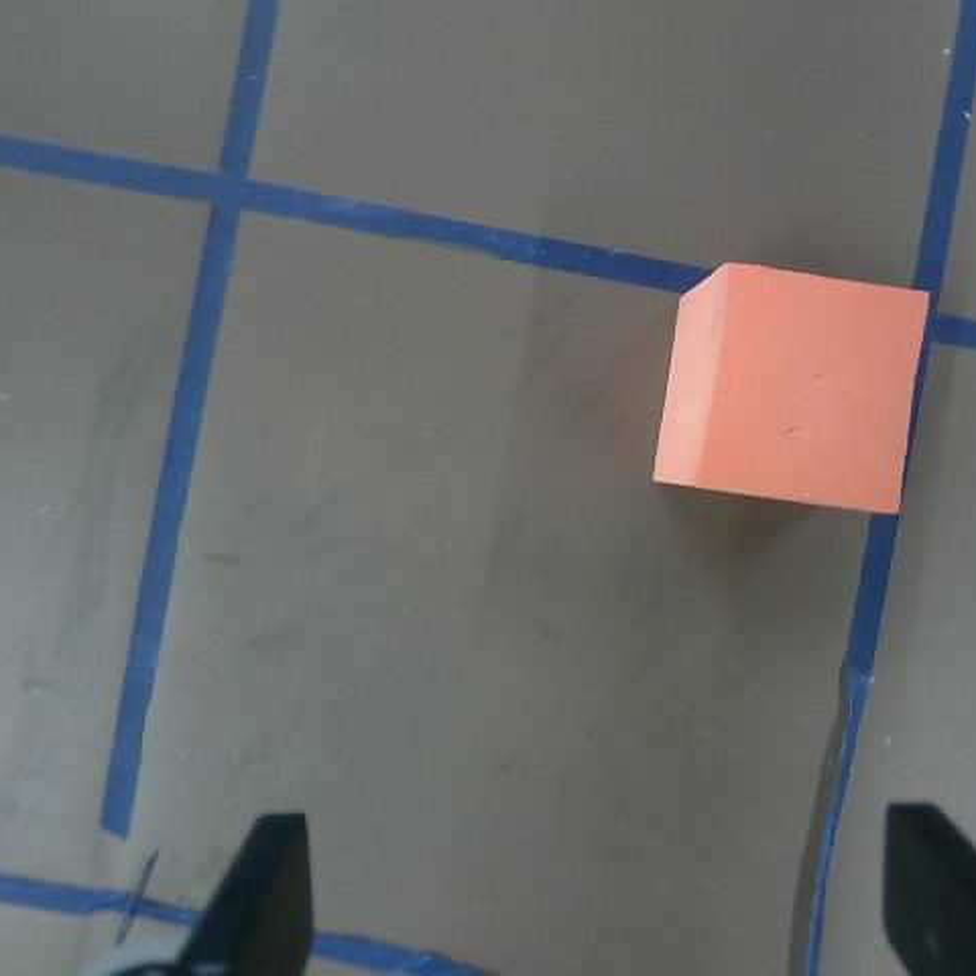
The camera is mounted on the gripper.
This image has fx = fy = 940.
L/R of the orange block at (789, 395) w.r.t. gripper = Right
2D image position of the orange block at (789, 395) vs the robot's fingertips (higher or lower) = Higher
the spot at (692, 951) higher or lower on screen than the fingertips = Lower
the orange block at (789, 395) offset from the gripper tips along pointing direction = 0.108 m
